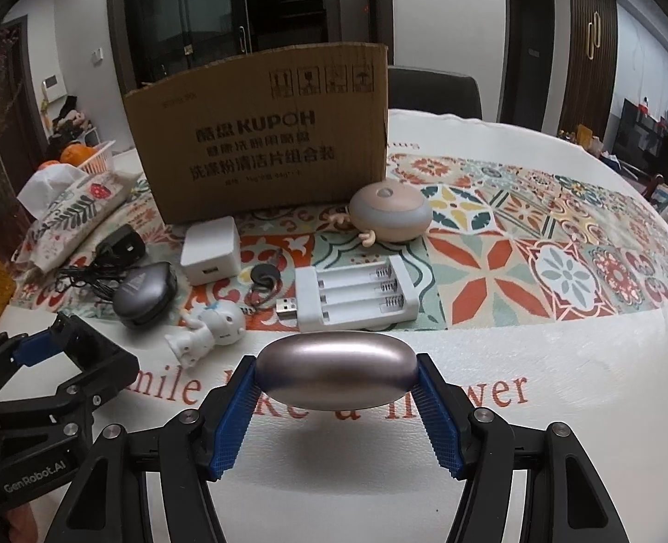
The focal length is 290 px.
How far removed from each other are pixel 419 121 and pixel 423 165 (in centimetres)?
25.1

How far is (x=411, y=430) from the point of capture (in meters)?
0.124

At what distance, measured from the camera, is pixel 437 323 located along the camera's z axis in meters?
0.170

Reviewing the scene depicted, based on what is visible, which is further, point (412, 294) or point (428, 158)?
point (428, 158)

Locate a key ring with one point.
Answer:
(264, 280)

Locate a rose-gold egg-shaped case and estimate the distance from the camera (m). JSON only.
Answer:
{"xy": [336, 369], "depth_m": 0.089}

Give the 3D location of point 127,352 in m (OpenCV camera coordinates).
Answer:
(-0.110, 0.041, 0.117)

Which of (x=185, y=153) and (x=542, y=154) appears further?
(x=542, y=154)

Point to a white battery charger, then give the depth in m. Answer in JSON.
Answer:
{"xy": [356, 291], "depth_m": 0.183}

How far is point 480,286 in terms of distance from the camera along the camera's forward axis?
7.44 inches

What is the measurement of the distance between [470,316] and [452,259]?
0.183ft

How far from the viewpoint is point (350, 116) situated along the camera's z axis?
208 mm

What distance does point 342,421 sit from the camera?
13.1 centimetres

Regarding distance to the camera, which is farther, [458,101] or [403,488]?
[458,101]

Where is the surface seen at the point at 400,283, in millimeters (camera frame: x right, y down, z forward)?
(41, 7, 174)

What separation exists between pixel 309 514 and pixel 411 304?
0.129 m

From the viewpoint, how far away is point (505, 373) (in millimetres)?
140

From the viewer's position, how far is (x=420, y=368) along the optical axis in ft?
0.320

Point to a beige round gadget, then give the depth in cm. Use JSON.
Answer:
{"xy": [391, 215], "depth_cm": 20.7}

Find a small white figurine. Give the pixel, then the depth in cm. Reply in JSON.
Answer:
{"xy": [213, 328], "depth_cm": 14.9}

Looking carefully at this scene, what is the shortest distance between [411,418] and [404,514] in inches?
2.03

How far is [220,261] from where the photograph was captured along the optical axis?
197mm
